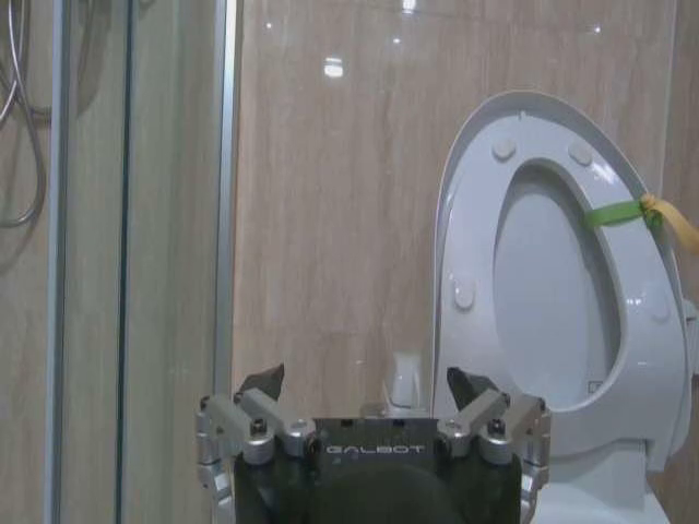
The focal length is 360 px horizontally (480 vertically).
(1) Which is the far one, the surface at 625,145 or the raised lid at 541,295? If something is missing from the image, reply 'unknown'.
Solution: the surface at 625,145
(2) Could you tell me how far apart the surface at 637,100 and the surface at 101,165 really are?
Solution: approx. 128.6 cm
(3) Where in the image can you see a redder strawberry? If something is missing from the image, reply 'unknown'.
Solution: unknown
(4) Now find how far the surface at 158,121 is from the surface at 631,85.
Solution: approx. 110.5 cm
